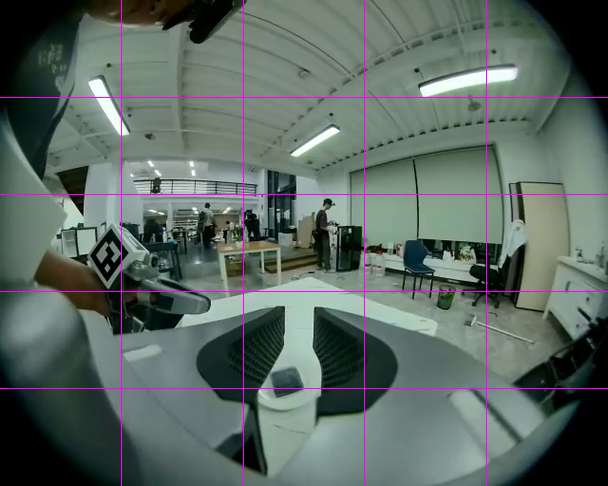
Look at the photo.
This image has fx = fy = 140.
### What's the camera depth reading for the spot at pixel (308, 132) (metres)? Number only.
2.46

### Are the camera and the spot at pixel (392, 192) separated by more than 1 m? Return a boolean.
True

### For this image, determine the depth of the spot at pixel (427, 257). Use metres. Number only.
2.38

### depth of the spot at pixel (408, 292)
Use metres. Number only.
1.95

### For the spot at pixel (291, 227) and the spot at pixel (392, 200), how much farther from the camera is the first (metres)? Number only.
2.67

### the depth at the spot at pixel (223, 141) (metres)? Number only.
2.52

